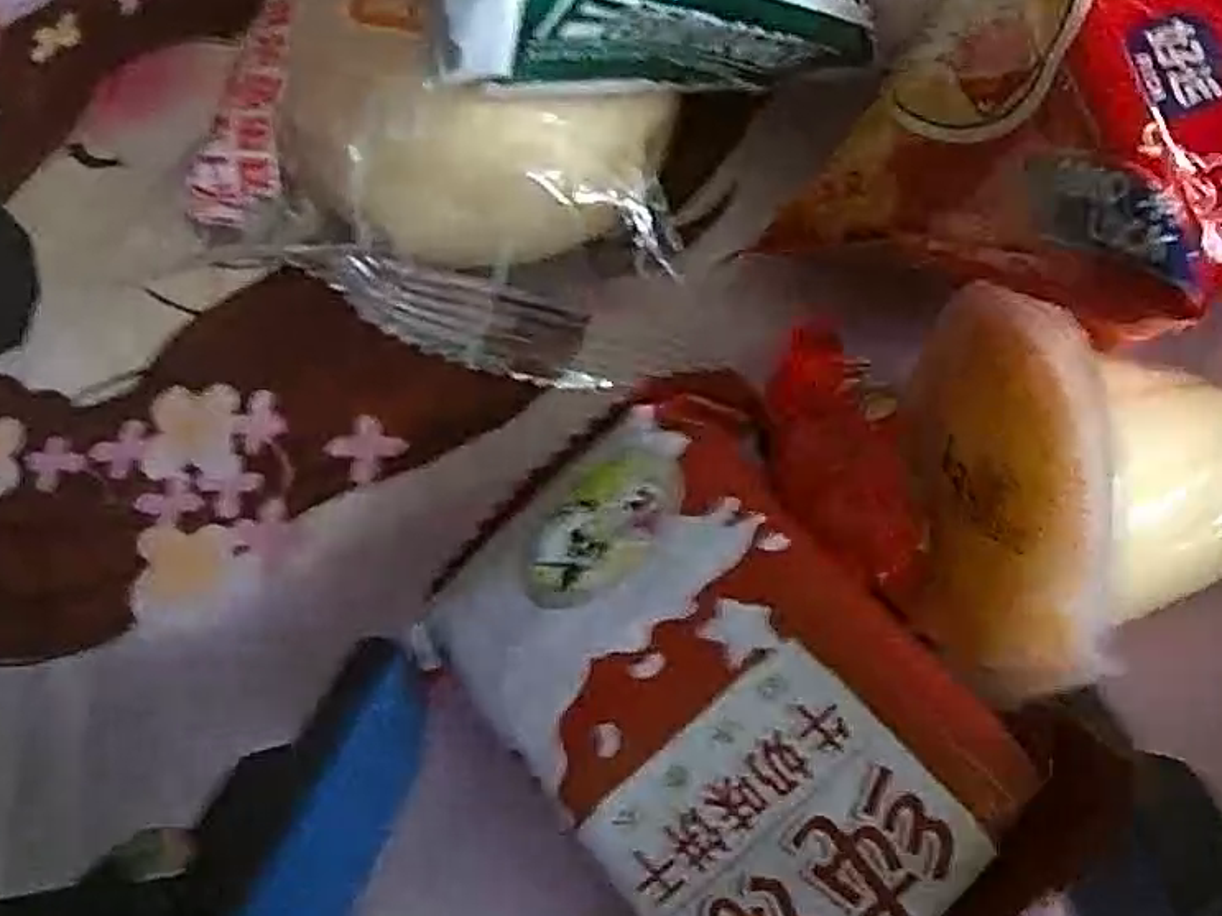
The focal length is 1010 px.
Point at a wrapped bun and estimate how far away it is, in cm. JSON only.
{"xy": [458, 163], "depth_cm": 11.8}
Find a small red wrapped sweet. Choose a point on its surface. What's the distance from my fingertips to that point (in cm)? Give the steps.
Where the fingertips would meet: at (712, 663), depth ~ 12.9 cm
Small red wrapped sweet: at (836, 451), depth ~ 10.5 cm
Ahead = object depth - fingertip depth = 10.5 - 12.9 = -2.4 cm
Right of the fingertips ~ 1.3 cm
Down from the fingertips ~ -3.0 cm
Straight-line distance = sqrt(ahead**2 + right**2 + down**2) = sqrt((-2.4)**2 + 1.3**2 + (-3.0)**2) = 4.1 cm
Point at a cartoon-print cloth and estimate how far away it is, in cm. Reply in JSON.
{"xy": [63, 410], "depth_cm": 13.9}
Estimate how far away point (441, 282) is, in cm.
12.7
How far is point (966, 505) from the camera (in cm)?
9.7
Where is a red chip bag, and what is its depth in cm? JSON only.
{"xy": [1148, 147], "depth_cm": 9.9}
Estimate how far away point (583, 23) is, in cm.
10.6
